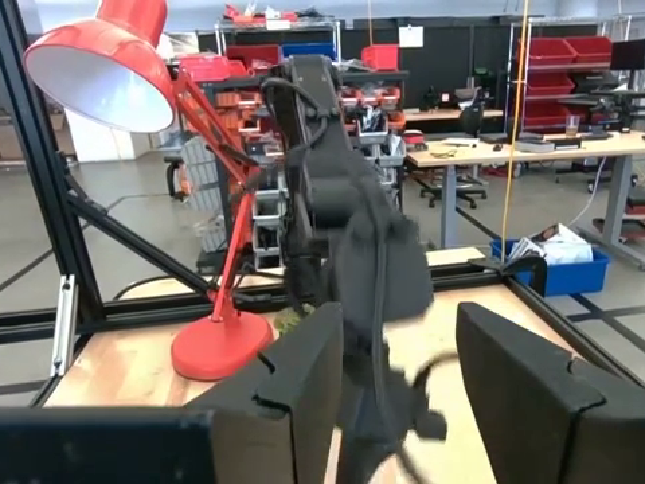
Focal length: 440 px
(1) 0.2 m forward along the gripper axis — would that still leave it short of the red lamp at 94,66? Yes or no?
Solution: Yes.
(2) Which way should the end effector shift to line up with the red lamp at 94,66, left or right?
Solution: left
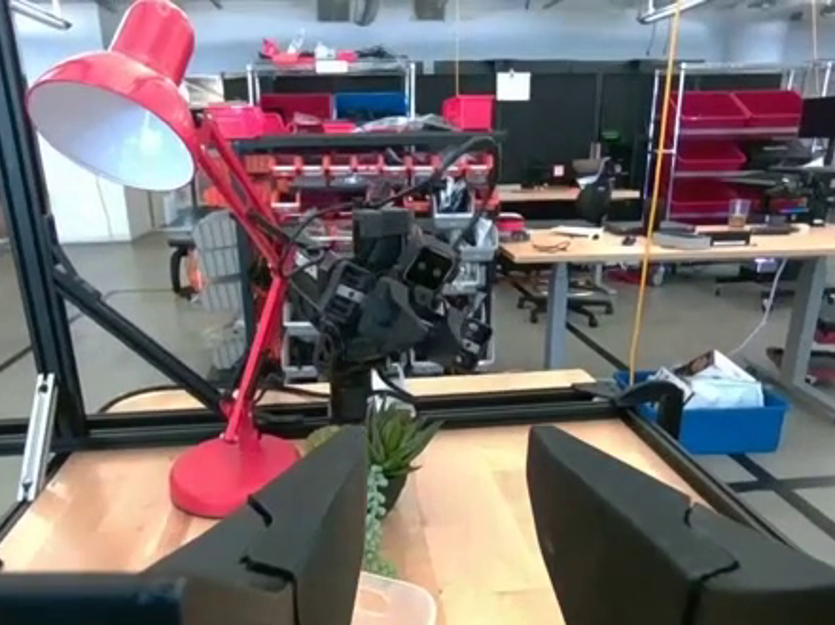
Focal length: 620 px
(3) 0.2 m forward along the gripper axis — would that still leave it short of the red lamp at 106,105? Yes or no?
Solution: Yes.
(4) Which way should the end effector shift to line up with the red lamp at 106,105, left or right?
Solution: left
